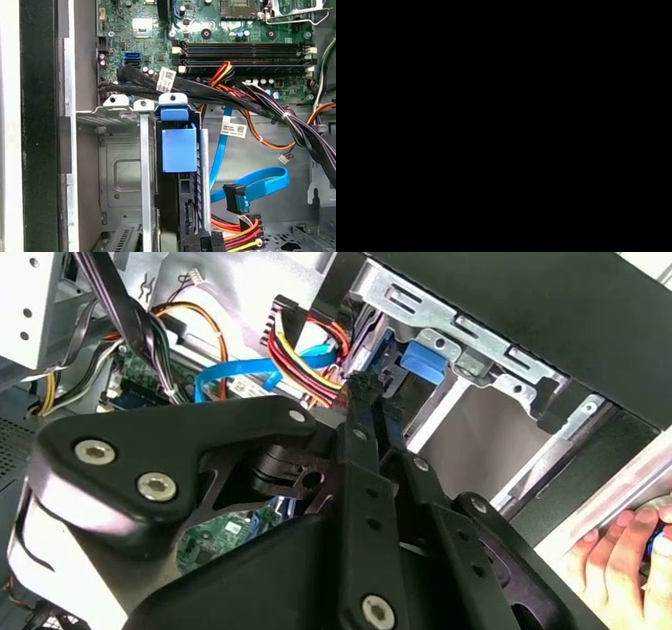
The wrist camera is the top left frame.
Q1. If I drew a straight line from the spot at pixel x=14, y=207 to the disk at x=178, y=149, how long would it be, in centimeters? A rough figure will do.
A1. 25 cm.

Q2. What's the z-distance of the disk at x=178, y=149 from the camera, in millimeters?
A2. 171 mm.

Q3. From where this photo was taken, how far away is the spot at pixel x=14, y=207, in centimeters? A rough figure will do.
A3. 32 cm.

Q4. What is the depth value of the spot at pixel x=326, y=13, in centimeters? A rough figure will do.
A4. 30 cm.

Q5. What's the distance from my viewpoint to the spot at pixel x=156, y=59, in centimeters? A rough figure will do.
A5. 32 cm.

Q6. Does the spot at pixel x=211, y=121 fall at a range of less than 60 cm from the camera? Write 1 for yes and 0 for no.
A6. 1

